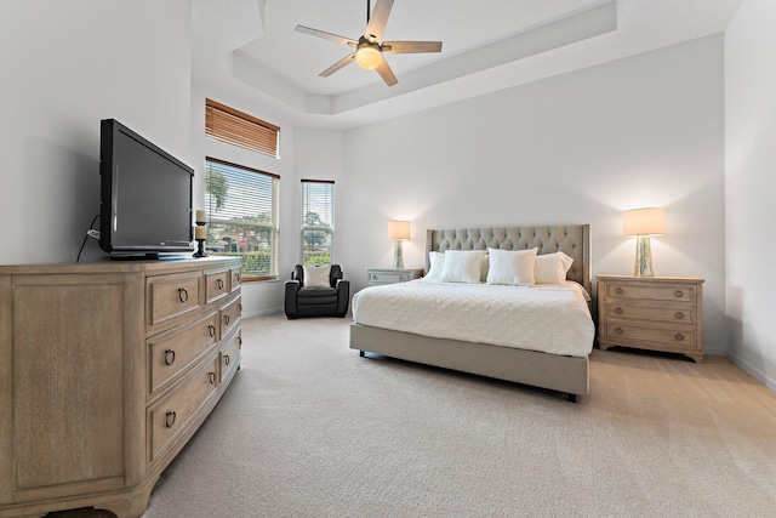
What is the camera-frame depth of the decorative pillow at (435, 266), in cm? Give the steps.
Edge pixels: (437, 251), (432, 280)
Physical span parallel to the image plane ≈ 40.9 cm
Apparent span = √((437 - 432)² + (280 - 251)²) = 29 px
Focal length ≈ 320 px
Depth = focal length · physical span / apparent span = 320 · 40.9 / 29 = 451.3 cm
